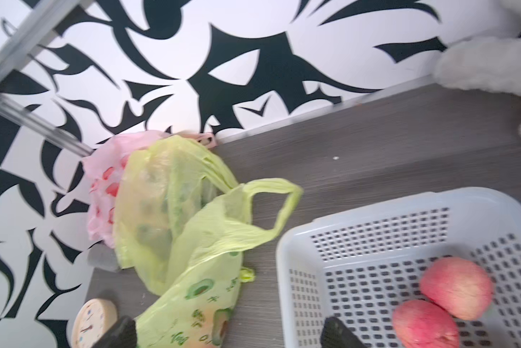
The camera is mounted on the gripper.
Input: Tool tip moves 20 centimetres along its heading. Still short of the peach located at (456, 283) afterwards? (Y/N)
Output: N
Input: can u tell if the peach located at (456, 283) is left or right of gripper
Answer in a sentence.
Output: From the hand's current position, the peach located at (456, 283) is to the right.
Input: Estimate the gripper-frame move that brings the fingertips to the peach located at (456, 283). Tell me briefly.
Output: Shift 25.3 centimetres right, 12.4 centimetres down and 14.2 centimetres forward.
